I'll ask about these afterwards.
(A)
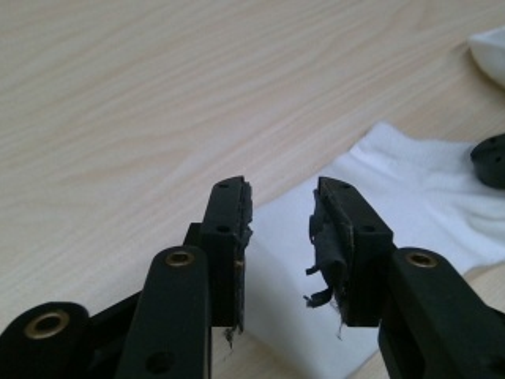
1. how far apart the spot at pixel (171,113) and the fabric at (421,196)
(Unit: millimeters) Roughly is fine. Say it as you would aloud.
One hundred forty-eight millimetres.
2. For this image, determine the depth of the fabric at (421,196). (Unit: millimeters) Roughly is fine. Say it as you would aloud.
One hundred seventy-five millimetres.
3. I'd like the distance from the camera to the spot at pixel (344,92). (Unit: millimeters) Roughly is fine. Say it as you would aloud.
Two hundred twenty-one millimetres.
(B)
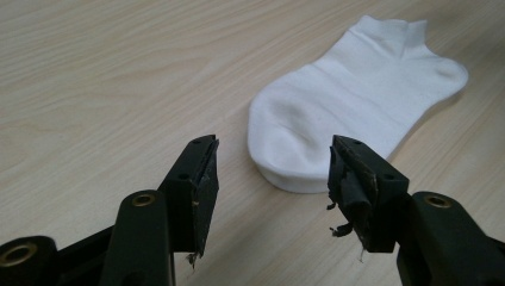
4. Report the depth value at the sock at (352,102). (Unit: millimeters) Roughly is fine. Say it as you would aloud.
One hundred seventy-seven millimetres.
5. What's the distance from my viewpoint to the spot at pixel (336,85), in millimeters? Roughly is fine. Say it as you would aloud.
One hundred eighty-three millimetres.
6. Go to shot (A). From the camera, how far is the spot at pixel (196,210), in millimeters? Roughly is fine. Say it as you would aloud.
One hundred seventy-three millimetres.
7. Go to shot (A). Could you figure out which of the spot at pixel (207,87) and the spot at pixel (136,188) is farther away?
The spot at pixel (207,87).
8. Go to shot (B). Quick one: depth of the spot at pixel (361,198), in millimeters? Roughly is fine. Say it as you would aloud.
Seventy-seven millimetres.
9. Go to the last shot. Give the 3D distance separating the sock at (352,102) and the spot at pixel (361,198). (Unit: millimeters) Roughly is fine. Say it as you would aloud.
One hundred sixteen millimetres.
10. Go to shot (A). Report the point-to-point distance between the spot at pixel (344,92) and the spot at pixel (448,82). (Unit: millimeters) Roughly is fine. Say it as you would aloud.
Seventy-three millimetres.
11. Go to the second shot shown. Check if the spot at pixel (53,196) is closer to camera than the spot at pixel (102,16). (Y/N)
Y.
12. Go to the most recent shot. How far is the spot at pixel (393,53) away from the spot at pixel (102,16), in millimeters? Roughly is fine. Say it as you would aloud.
Two hundred thirty-one millimetres.
